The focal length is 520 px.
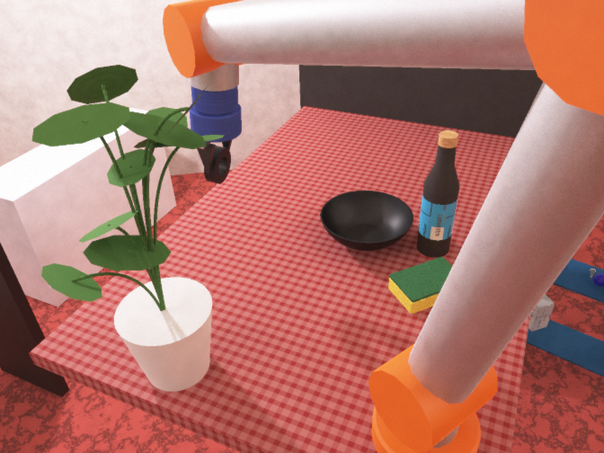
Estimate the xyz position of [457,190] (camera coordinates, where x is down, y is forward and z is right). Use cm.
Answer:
(-6.1, 86.9, 26.1)

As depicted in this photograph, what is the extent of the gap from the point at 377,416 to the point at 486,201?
0.356 metres

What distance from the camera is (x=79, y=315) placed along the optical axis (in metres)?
0.856

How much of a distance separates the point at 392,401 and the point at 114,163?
1.310 ft

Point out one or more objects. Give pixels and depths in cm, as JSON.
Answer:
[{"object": "sponge", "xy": [420, 284], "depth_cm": 84.0}, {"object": "bowl", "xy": [366, 219], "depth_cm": 103.8}, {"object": "bottle", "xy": [439, 199], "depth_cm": 87.2}]

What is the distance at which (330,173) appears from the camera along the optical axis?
1207mm

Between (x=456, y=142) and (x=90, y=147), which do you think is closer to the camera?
(x=456, y=142)

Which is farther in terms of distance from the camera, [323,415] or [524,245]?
[323,415]

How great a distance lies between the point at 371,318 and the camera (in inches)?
32.52

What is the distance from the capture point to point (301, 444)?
654mm

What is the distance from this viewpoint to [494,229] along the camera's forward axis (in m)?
0.386

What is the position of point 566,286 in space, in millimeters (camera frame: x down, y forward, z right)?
(204, 1763, 904)

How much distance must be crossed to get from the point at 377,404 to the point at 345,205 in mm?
499

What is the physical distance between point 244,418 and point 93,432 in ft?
4.241

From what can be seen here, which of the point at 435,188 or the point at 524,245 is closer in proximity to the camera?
the point at 524,245

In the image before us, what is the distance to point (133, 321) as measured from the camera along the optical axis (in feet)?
2.228

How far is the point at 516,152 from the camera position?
35.5 centimetres

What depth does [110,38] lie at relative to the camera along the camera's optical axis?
8.648 feet
